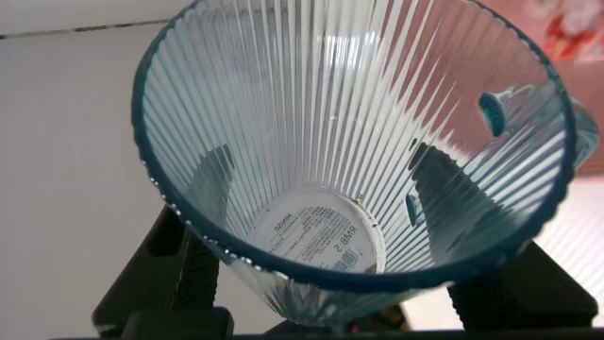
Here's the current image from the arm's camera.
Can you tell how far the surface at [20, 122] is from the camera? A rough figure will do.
358 millimetres

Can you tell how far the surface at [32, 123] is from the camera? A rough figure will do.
358 millimetres

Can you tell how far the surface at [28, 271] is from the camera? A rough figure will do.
310 millimetres

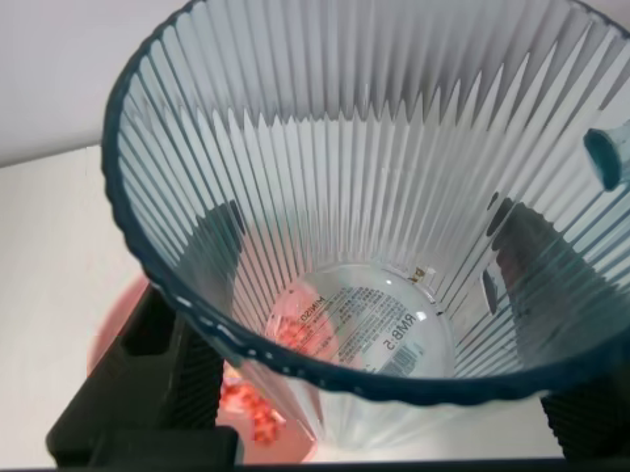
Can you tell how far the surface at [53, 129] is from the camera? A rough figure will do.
391 millimetres

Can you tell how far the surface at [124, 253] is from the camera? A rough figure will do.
360 millimetres

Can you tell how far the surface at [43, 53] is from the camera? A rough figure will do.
320 millimetres

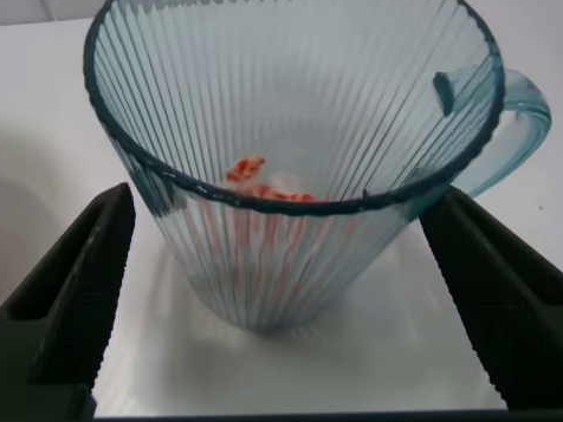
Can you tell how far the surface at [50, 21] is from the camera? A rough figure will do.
261 millimetres

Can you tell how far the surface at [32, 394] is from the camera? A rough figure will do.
57 millimetres

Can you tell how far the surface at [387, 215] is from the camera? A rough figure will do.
64 millimetres

